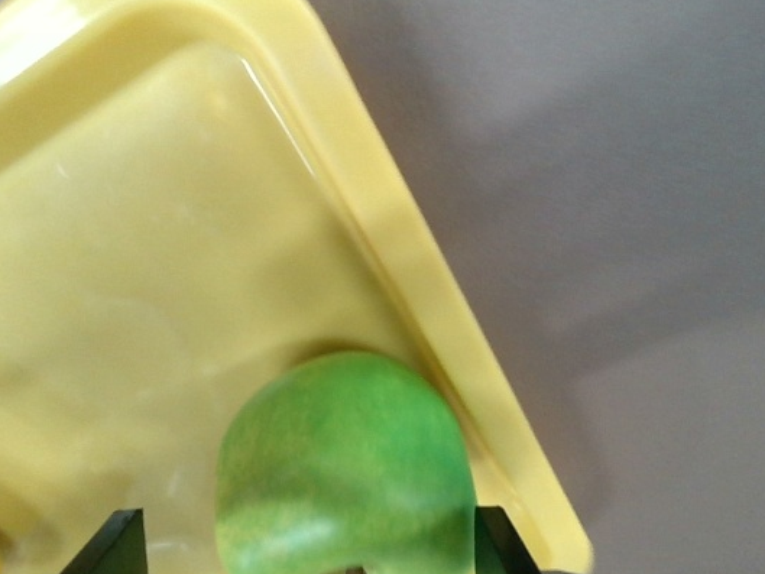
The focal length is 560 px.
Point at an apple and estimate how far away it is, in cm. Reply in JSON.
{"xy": [344, 508], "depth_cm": 14.2}
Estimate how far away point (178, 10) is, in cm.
11.8
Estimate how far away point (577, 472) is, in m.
0.229
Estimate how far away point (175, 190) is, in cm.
16.6
